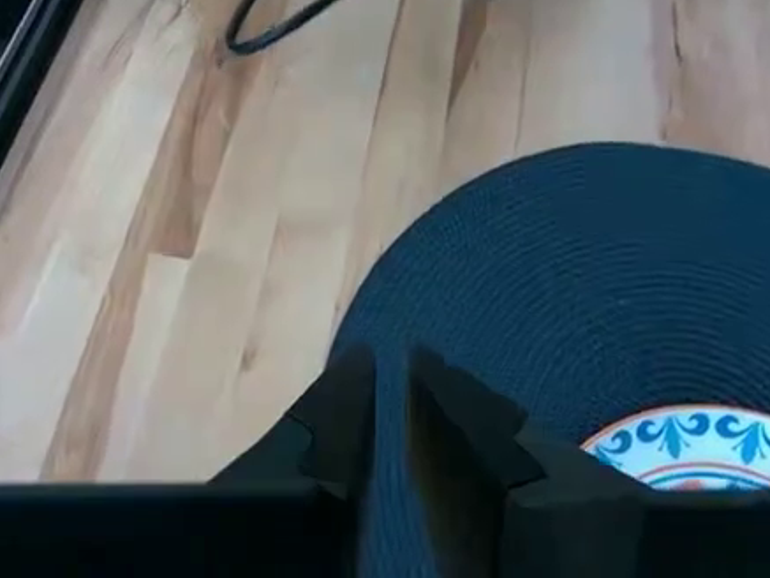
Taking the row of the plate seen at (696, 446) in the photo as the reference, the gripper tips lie above it.
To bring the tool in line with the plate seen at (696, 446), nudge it right.
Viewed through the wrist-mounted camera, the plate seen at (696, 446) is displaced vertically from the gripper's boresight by 12 cm down.
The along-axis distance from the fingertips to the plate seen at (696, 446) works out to 13 cm.
